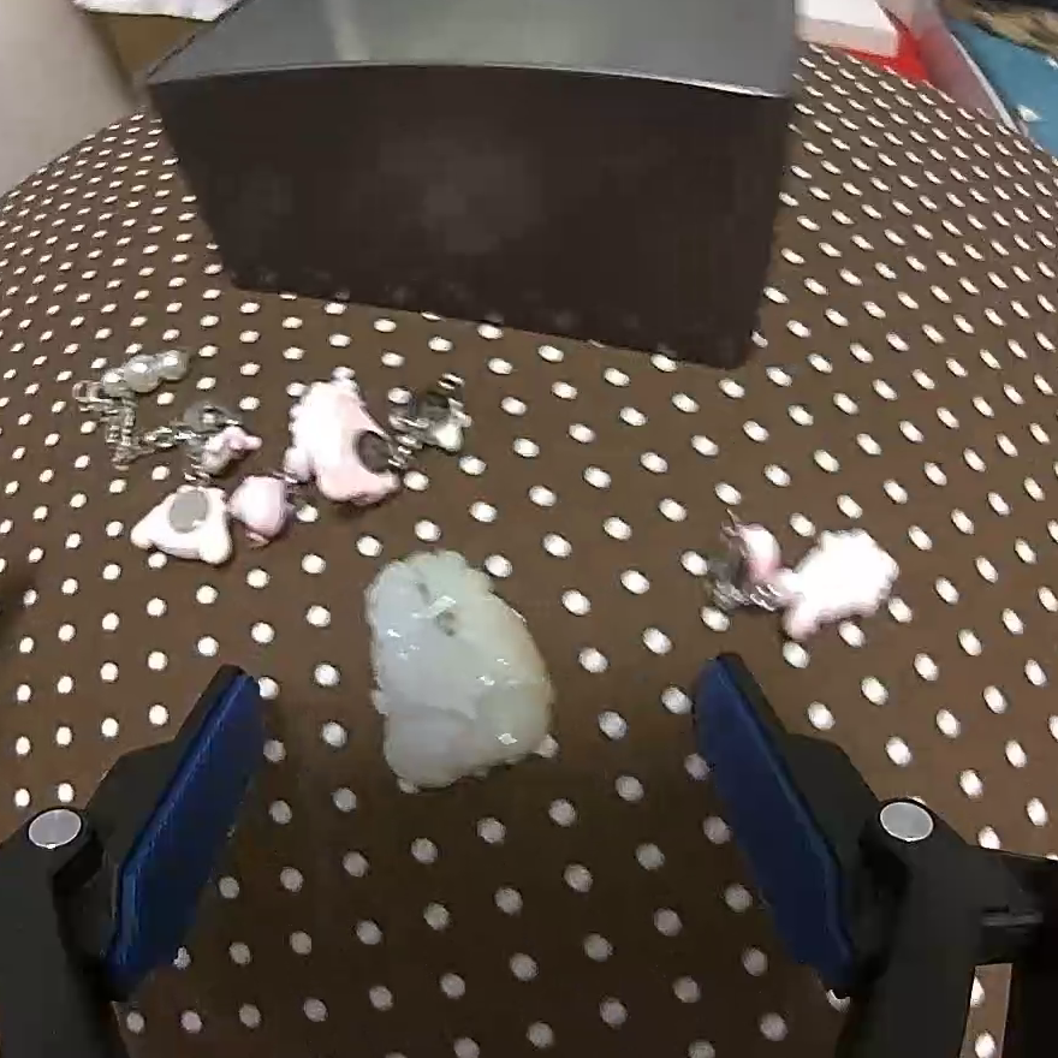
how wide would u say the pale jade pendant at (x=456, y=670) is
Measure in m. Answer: Approx. 0.028 metres
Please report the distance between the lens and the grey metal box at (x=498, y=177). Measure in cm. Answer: Approx. 13.7 centimetres
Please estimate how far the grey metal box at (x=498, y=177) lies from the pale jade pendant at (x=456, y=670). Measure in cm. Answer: Approx. 9.3 centimetres
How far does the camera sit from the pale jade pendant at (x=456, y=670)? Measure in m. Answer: Approx. 0.123 metres
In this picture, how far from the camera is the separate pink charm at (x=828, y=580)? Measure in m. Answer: Approx. 0.122 metres
